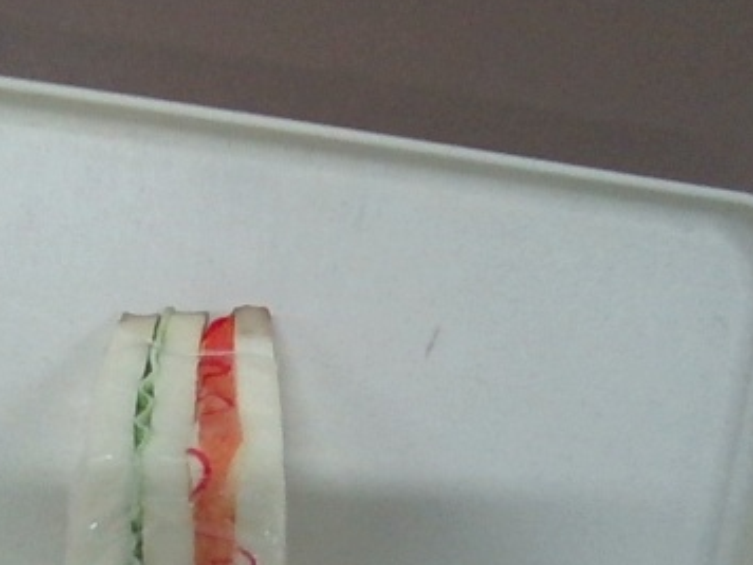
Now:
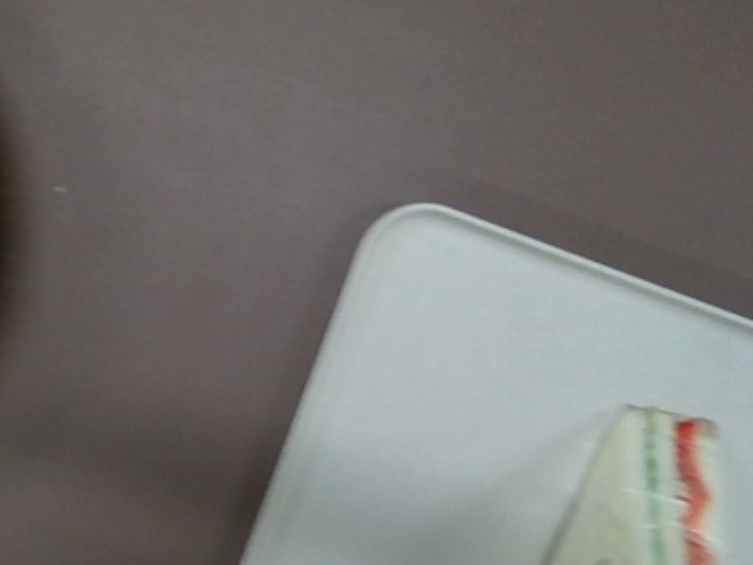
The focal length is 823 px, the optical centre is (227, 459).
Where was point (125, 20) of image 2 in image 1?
out of view
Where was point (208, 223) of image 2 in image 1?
out of view
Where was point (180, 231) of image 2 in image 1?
out of view
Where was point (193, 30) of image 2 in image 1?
out of view
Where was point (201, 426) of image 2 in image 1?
out of view
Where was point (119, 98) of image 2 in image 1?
out of view
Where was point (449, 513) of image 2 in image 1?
out of view
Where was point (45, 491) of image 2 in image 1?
out of view
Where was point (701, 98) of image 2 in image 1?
out of view
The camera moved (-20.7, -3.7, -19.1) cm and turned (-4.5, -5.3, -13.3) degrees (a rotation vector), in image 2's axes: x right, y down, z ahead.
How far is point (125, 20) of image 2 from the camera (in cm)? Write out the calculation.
Same point in image 1: out of view, so can't triangulate
Depth by eye ≈ 40.6 cm
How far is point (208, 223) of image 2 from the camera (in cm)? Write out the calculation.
Same point in image 1: out of view, so can't triangulate
Depth by eye ≈ 42.5 cm
